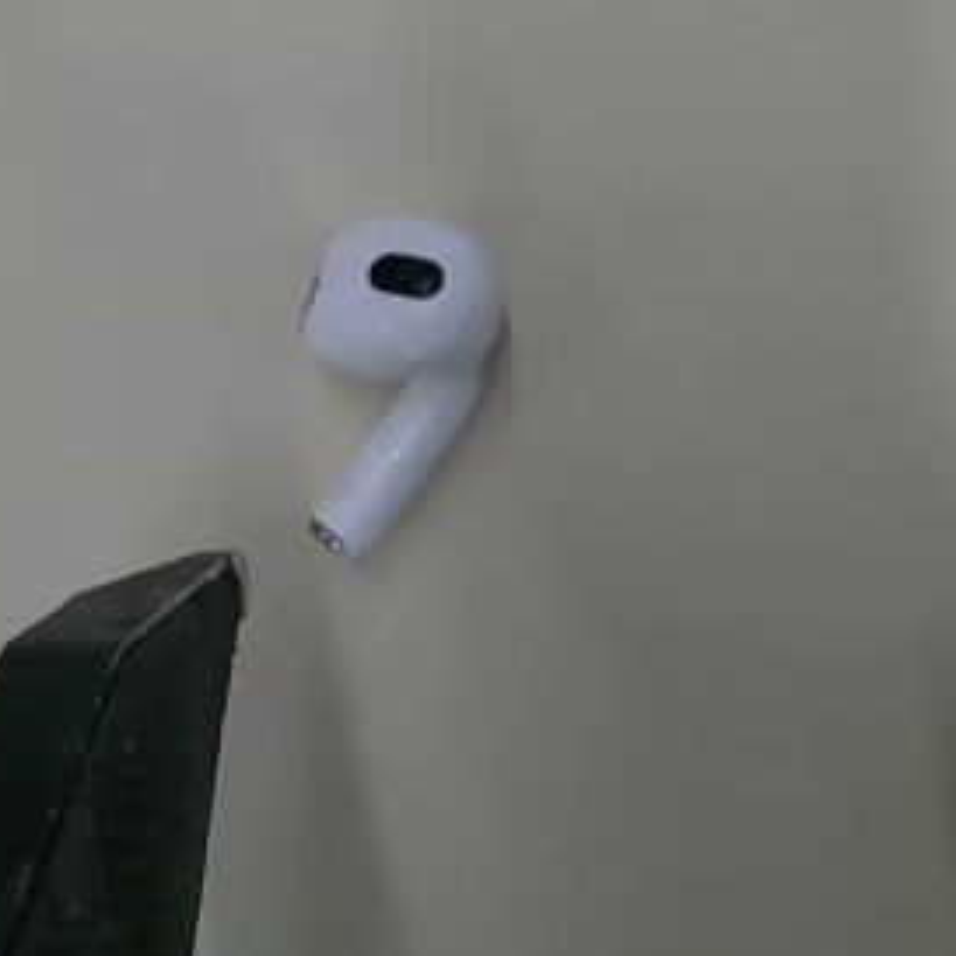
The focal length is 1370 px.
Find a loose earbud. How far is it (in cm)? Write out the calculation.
Position in the image: (393, 323)
Opposite edges: (329, 543), (435, 224)
Size in the image = √((435 - 329)² + (543 - 224)²) = 336 px
Actual size ≈ 3.0 cm
Distance from the camera = focal length · actual size / size in the image = 1370 · 3.0 / 336 = 12.2 cm
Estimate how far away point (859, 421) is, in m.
0.13
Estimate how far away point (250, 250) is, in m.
0.12
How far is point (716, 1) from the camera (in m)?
0.12
